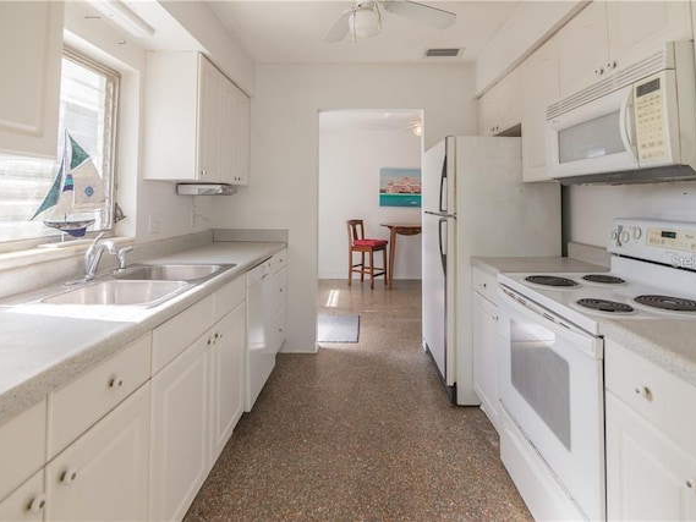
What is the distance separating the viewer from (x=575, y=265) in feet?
6.47

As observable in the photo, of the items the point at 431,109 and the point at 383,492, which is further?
the point at 431,109

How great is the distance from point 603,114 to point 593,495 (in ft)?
4.48

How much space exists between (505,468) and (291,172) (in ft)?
8.53

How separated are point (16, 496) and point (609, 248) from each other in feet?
7.19

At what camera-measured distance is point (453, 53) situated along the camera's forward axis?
2858 millimetres

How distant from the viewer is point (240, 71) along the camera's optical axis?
2.74 m

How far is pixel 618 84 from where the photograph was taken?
1346 mm

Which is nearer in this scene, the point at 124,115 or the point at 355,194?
the point at 124,115

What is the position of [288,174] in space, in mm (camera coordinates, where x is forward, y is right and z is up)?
(3155, -527, 763)

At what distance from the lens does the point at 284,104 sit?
313cm

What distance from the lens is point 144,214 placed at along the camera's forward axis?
2.22 m

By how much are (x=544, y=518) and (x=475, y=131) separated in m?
2.75

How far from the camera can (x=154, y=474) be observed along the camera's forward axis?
43.7 inches

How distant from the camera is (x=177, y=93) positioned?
2213 millimetres

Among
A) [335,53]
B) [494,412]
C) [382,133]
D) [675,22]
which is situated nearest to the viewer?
[675,22]

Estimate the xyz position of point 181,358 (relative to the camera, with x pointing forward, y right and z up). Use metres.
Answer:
(1.26, -0.59, -0.35)

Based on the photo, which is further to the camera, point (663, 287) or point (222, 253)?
point (222, 253)

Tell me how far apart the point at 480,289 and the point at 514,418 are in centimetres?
76

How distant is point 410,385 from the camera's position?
257 cm

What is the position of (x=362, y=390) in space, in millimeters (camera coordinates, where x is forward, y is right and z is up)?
(2492, 102, -901)

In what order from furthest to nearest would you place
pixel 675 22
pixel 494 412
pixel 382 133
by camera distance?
pixel 382 133 > pixel 494 412 > pixel 675 22

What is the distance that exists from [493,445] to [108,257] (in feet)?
7.38
